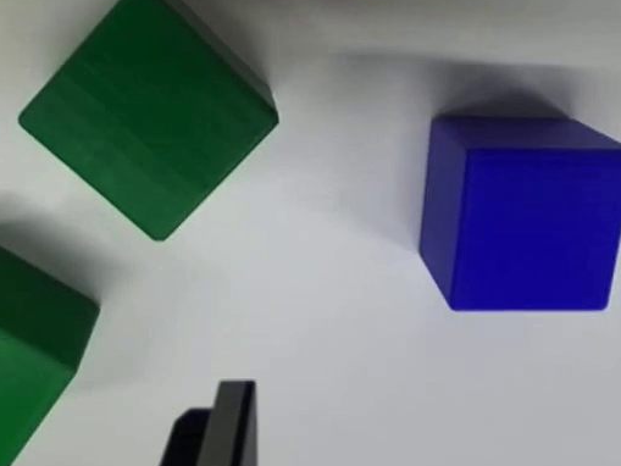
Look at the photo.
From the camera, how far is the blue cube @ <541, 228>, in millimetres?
roughly 242 millimetres

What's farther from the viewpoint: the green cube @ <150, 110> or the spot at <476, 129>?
the spot at <476, 129>

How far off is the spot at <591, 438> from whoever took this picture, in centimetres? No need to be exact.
roughly 33 centimetres

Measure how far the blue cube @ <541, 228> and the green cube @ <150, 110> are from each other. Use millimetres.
roughly 114 millimetres

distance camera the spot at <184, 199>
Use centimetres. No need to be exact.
roughly 23 centimetres

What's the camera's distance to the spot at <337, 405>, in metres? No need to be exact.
roughly 0.31 metres

